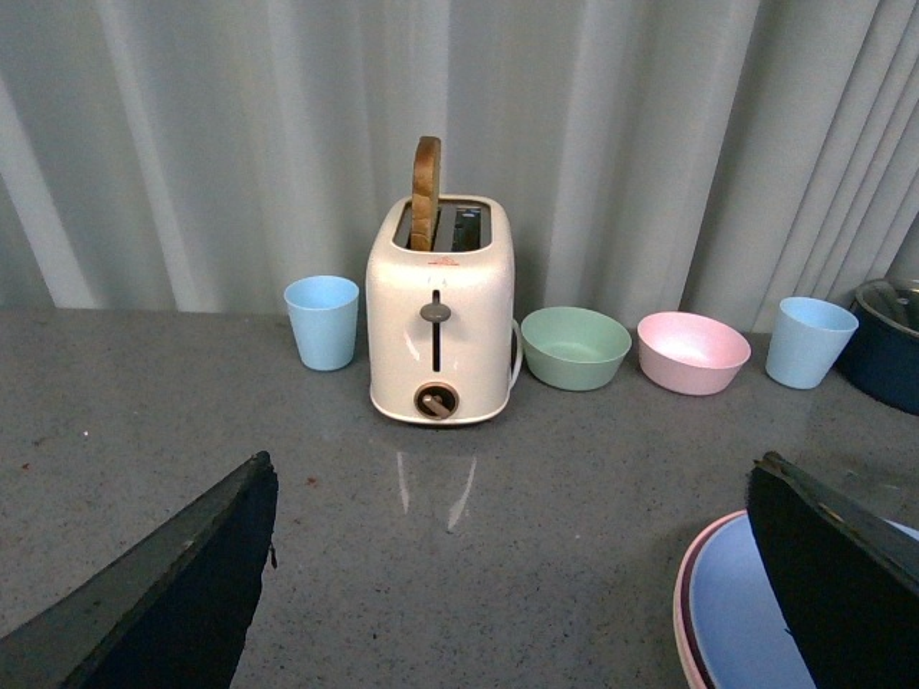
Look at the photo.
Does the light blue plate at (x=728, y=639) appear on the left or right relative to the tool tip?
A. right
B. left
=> A. right
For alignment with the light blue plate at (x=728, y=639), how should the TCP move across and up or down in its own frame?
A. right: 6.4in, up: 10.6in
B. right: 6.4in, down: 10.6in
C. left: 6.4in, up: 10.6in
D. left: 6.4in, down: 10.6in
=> B. right: 6.4in, down: 10.6in
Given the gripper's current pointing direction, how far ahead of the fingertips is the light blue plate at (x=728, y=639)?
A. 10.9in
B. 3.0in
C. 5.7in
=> C. 5.7in
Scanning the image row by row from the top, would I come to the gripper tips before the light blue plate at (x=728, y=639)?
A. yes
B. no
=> A. yes
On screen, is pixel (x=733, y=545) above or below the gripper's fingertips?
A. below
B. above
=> A. below
